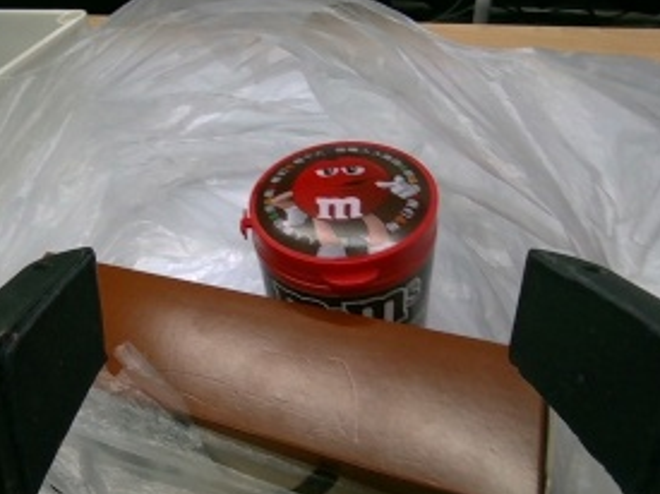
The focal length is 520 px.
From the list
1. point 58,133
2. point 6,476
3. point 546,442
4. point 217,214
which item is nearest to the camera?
point 6,476

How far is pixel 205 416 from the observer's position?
0.146m

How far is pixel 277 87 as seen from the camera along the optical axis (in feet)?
0.935

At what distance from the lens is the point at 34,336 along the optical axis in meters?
0.066

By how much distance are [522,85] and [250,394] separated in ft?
0.429

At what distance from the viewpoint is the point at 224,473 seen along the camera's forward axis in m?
0.139

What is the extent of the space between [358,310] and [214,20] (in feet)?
0.518

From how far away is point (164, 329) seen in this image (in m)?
0.167

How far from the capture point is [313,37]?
23.1cm

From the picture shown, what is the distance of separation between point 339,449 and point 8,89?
21.7 centimetres

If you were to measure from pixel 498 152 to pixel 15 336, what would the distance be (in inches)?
5.95

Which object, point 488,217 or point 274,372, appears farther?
point 488,217

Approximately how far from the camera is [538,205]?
0.576 feet

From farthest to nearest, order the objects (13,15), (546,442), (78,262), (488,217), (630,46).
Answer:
(630,46)
(13,15)
(488,217)
(546,442)
(78,262)

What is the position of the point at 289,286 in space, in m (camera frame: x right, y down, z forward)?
(-0.014, 0.013, 0.174)

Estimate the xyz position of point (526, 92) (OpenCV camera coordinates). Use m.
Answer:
(0.062, -0.050, 0.178)

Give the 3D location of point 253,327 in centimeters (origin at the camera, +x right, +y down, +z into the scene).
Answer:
(-2.5, 2.6, 16.6)

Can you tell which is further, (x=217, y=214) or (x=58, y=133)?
(x=217, y=214)

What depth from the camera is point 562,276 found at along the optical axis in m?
0.089

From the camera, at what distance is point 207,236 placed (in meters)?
0.274

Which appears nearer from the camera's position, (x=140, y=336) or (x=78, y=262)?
(x=78, y=262)

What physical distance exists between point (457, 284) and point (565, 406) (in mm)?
154

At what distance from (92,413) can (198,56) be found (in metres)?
0.187
